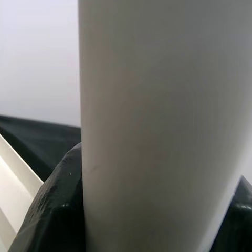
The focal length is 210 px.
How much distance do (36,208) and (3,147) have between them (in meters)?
0.353

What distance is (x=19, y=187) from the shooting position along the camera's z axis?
28.7 centimetres

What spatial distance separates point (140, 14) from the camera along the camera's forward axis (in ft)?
0.146

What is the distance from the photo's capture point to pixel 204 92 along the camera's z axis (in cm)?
5.0

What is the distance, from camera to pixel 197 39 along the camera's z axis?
46 mm

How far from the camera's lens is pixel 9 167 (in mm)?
319

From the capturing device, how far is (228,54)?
0.157 ft

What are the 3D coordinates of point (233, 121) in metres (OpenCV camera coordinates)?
(0.027, -0.001, 0.055)

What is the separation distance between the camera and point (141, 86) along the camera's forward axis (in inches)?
1.96

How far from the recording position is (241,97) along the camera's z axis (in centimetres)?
5.3

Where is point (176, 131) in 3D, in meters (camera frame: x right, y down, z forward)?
(0.012, 0.001, 0.053)

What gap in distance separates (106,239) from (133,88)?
41mm

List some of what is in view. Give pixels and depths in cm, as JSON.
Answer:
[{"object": "tube", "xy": [159, 105], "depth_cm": 5.1}]

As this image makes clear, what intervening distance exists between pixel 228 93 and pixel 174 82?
14 millimetres
